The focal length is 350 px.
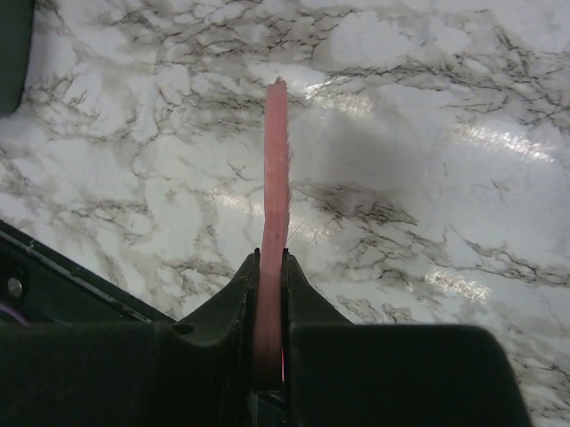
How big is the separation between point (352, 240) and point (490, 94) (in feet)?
0.513

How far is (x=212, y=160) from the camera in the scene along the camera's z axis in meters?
0.356

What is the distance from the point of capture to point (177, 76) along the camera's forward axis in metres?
0.355

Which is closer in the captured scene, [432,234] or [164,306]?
[432,234]

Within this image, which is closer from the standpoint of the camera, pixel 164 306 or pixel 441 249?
pixel 441 249

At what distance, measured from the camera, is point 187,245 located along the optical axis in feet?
1.262

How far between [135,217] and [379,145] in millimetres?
284

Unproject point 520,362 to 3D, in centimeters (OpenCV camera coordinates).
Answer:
(19.1, 12.1, 27.9)

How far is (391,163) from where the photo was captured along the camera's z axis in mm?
292

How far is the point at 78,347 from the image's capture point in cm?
3.8

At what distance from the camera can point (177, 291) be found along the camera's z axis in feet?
1.314

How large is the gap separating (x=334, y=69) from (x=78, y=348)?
30.1cm

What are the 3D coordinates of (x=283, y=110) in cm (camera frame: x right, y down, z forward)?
(-0.1, -4.8, 16.3)

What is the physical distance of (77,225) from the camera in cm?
44.6

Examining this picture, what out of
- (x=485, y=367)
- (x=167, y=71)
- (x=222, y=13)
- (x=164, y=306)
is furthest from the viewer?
(x=164, y=306)

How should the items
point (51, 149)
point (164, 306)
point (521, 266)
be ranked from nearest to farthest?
point (521, 266) → point (164, 306) → point (51, 149)

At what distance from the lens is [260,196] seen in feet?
1.122

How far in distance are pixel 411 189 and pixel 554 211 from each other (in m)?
0.102

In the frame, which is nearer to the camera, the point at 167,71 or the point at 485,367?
the point at 485,367

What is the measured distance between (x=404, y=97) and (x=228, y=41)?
0.562ft

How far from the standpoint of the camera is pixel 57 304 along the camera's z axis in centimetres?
48.5

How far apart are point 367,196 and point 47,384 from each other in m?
0.286

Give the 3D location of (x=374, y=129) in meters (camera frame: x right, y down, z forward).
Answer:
(0.075, -0.070, 0.293)
